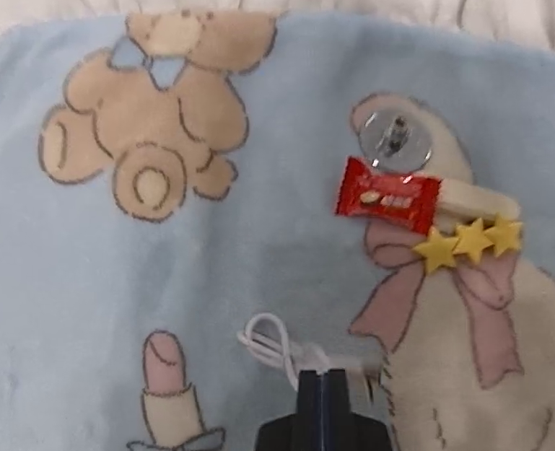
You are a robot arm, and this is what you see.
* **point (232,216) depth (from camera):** 8.2 inches.
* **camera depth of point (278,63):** 8.9 inches.
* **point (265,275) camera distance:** 7.9 inches.
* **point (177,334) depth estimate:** 7.5 inches.
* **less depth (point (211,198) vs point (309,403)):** Point (309,403).
